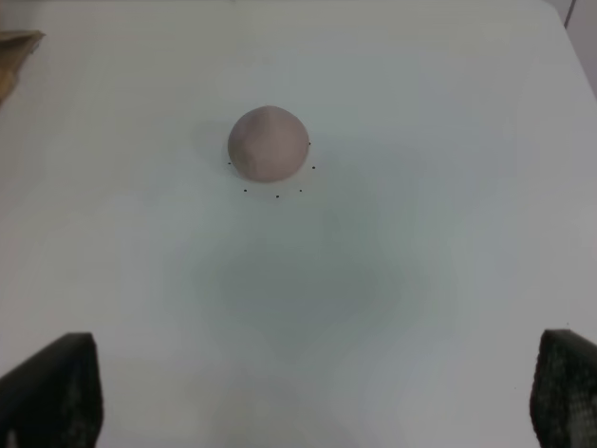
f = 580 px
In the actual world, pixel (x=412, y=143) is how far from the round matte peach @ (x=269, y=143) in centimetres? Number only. 14.3
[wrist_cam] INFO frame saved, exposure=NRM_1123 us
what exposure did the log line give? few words NRM_1123 us
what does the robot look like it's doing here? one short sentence It seems to be moving in to pick up the round object.
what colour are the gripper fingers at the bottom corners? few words black
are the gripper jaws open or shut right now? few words open
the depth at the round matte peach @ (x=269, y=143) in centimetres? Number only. 48.1
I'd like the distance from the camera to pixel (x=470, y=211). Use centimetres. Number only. 48.7
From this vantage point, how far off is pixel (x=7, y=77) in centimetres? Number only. 54.8
